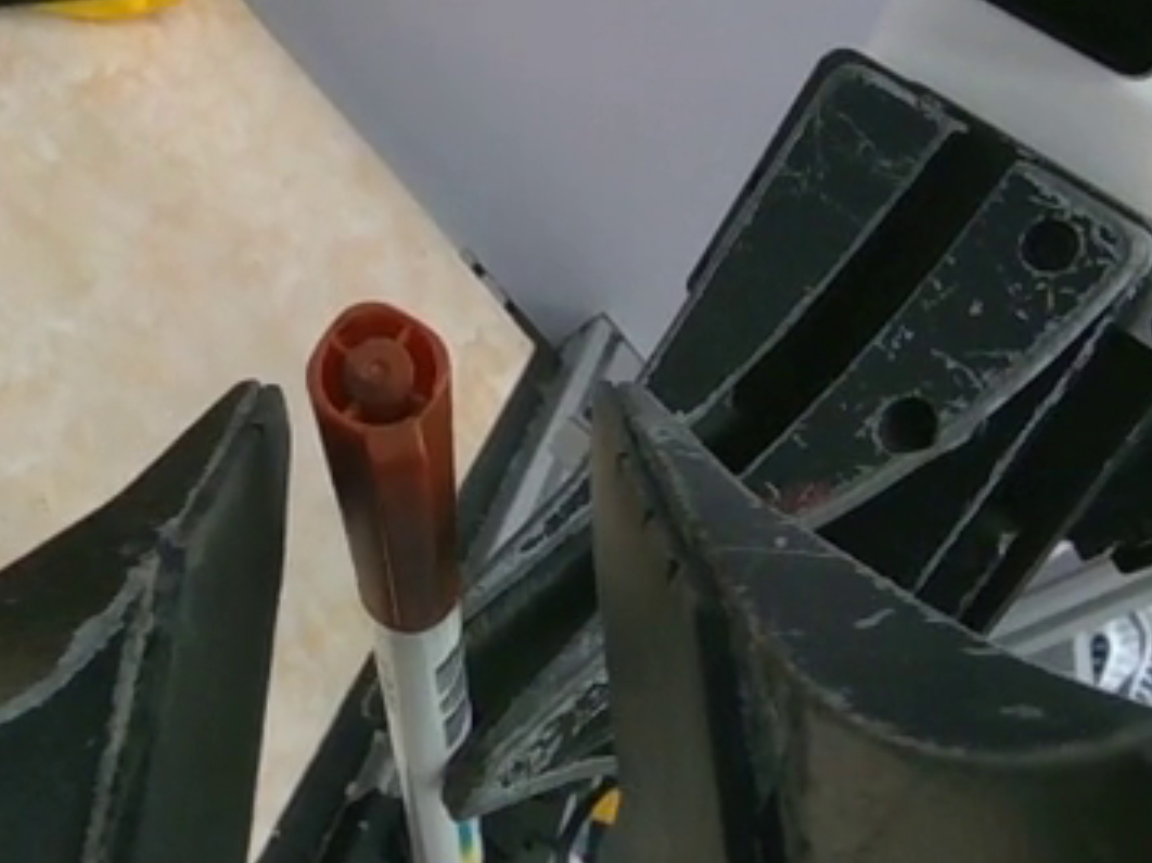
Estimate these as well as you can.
How wide should I open the fingers to get around the reddish-brown marker cap located at (375,379) (inches)? Use a full sentence. -> Side to side, the width of the reddish-brown marker cap located at (375,379) is about 0.4 in.
How far is the reddish-brown marker cap located at (375,379) from me, looking through this camera (inches)? Use a full sentence. -> The reddish-brown marker cap located at (375,379) lies at roughly 4.8 in from the camera.
